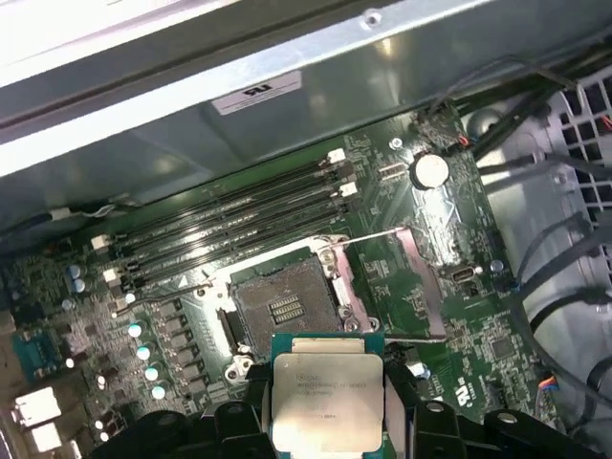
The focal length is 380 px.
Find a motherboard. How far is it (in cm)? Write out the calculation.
Pixel: (361, 231)
Endpoints: (87, 389), (506, 260)
Size in pixels = √((506 − 87)² + (389 − 260)²) = 438 px
True size ≈ 28.4 cm
Depth = focal length × true size ÷ size in pixels = 380 × 28.4 ÷ 438 = 24.6 cm
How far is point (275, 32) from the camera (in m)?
0.09
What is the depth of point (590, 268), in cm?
25.8
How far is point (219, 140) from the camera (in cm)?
16.3
